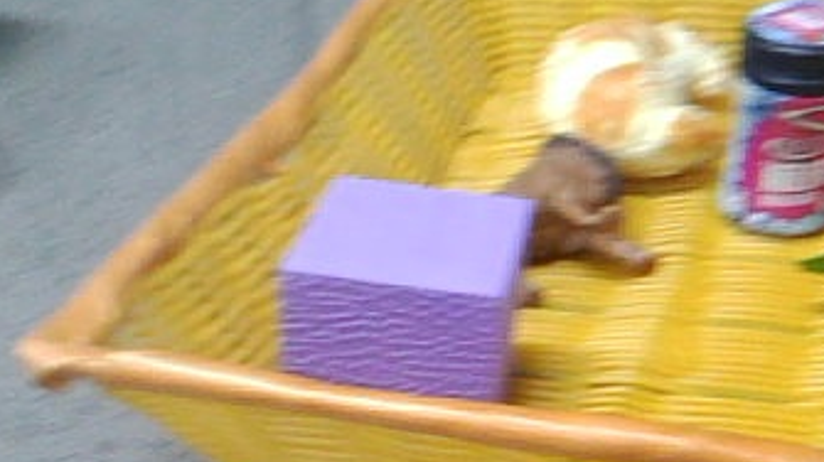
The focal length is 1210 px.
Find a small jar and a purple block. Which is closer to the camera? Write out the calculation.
Small jar: pixel (780, 183), depth ≈ 46.0 cm
Purple block: pixel (397, 274), depth ≈ 31.8 cm
Compare the depths: 31.8 < 46.0
Closer to the camera: purple block
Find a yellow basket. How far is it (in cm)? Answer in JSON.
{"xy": [719, 409], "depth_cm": 38.3}
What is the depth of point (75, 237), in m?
0.484
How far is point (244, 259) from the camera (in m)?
0.377
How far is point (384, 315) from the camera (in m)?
0.319
